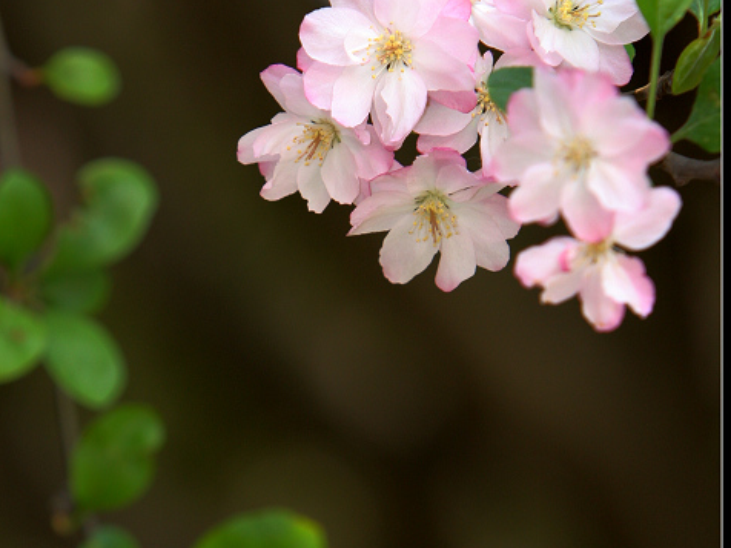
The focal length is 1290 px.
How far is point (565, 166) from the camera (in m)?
0.269
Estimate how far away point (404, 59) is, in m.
0.305
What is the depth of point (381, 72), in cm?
30.7
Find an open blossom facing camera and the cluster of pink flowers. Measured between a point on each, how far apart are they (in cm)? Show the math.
Open blossom facing camera: pixel (387, 45), depth ≈ 30.6 cm
Cluster of pink flowers: pixel (447, 108), depth ≈ 30.7 cm
Offset across the image ≈ 2.1 cm
Depth offset = 30.7 - 30.6 = 0.1 cm
Distance = √(offset across the image² + depth offset²) = √(2.1² + 0.1²) = 2.1 cm
